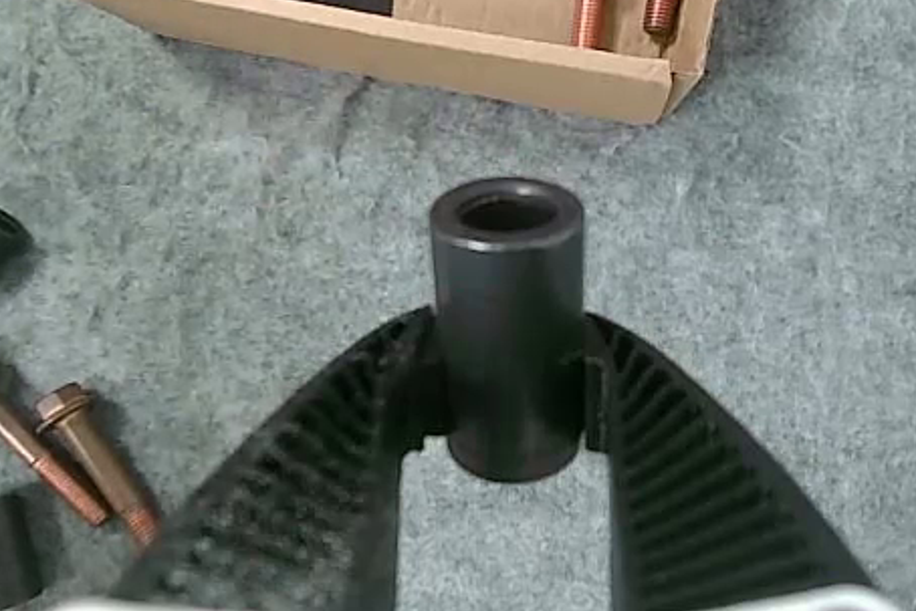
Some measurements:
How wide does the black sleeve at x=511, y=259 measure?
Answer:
2.0 cm
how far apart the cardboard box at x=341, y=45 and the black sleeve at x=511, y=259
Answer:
18.0 cm
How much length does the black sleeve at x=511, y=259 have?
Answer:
4.4 cm
